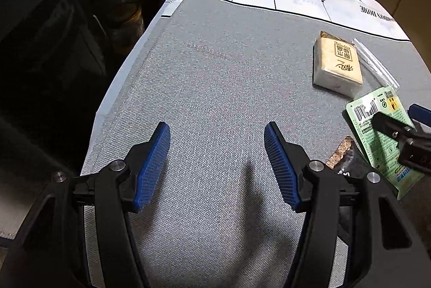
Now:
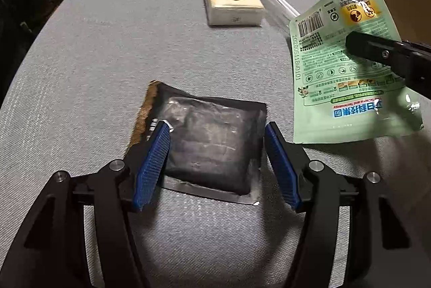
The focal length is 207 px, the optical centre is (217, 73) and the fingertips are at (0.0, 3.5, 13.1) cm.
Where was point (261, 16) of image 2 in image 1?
[358, 90]
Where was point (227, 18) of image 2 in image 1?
[330, 83]
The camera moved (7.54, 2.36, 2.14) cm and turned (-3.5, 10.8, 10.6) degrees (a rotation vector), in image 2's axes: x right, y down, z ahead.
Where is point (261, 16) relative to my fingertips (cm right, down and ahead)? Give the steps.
Match in image 1: (358, 90)
Lens distortion: too large to triangulate
Depth ≈ 19.8 cm
Right of the camera ≈ 4.3 cm
Down from the camera ≈ -5.6 cm
Offset = (right, down, depth) - fingertips = (4.3, -5.6, 19.8) - (0.0, 3.5, 13.1) = (4.3, -9.1, 6.7) cm
If I closed now, would that point be between the fingertips? no
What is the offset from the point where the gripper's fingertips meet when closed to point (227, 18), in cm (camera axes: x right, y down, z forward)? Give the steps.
Match in image 1: (330, 83)
Lens distortion: too large to triangulate
Depth ≈ 19.5 cm
Right of the camera = (x - centre x) × depth / focal length = (227 - 217) × 19.5 / 207 = 0.9 cm
Down from the camera = (y - centre y) × depth / focal length = (18 - 73) × 19.5 / 207 = -5.2 cm
Offset = (right, down, depth) - fingertips = (0.9, -5.2, 19.5) - (0.0, 3.5, 13.1) = (0.9, -8.7, 6.4) cm
If I closed now, would that point be between the fingertips? no
